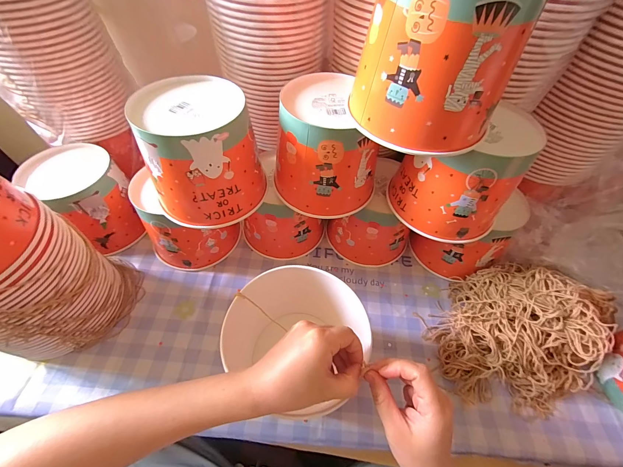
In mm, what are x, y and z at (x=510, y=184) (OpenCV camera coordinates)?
(235, -58, 325)

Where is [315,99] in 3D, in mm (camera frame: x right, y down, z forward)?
(5, -174, 357)

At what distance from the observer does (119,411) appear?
8.76 inches

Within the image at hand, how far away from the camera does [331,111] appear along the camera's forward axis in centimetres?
34.2

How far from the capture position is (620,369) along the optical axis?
0.388 m

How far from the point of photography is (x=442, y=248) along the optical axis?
47.2cm

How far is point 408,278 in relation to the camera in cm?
50.5

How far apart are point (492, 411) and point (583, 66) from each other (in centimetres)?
48.0

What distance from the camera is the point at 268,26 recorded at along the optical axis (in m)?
0.339

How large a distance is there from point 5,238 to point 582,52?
0.701 metres

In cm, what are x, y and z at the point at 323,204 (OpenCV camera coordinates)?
(1.7, -4.1, 38.4)

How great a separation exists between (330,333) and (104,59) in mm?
544

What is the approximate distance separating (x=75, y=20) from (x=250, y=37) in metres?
0.263

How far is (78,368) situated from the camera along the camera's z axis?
0.392m

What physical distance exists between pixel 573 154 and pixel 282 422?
57.7 cm

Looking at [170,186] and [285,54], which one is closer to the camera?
[170,186]

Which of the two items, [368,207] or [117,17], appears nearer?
[368,207]

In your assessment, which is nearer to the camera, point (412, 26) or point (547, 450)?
point (412, 26)

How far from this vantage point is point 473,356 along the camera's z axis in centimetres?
39.4

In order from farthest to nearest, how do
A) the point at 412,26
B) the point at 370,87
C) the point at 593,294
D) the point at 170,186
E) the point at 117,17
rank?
1. the point at 117,17
2. the point at 593,294
3. the point at 170,186
4. the point at 370,87
5. the point at 412,26

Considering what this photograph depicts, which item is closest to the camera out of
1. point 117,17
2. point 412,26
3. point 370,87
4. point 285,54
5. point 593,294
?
point 412,26

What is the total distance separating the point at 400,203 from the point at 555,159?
0.267 metres

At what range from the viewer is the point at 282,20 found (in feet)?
1.101
